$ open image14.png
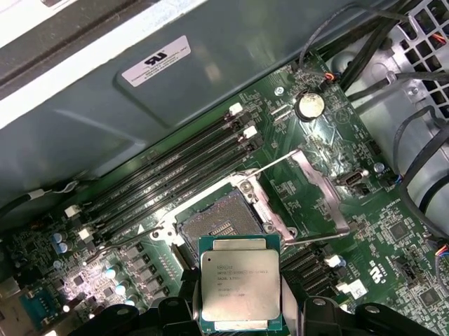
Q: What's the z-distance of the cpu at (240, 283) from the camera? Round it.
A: around 15 cm
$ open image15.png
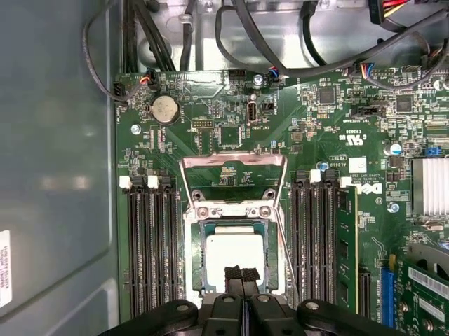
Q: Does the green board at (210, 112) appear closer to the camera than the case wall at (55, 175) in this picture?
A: no
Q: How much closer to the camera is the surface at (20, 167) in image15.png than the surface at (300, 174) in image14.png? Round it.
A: 10 cm
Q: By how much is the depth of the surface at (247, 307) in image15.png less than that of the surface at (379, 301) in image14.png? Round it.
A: 11 cm
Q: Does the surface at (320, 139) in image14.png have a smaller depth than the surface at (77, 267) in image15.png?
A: no
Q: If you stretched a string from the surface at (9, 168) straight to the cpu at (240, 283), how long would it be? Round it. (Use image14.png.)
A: around 13 cm
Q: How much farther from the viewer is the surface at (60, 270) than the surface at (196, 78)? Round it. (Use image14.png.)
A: around 7 cm
